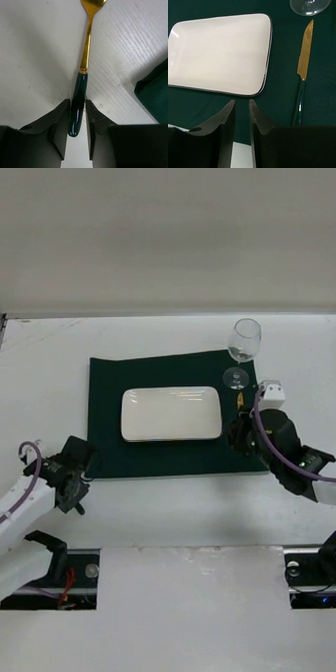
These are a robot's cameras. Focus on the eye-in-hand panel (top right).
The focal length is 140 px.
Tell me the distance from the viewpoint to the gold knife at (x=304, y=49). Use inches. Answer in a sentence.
The gold knife at (x=304, y=49) appears at a camera distance of 10 in.
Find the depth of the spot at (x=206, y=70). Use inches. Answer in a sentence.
The range from the camera to the spot at (x=206, y=70) is 12 in.
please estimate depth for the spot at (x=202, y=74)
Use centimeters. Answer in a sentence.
The spot at (x=202, y=74) sits 30 cm from the camera.
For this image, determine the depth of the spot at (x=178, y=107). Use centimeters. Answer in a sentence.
In camera coordinates, the spot at (x=178, y=107) has a depth of 31 cm.
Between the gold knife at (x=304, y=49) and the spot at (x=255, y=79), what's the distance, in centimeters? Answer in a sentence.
Measured in 3D, the distance from the gold knife at (x=304, y=49) to the spot at (x=255, y=79) is 10 cm.
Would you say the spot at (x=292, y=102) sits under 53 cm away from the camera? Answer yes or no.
Yes
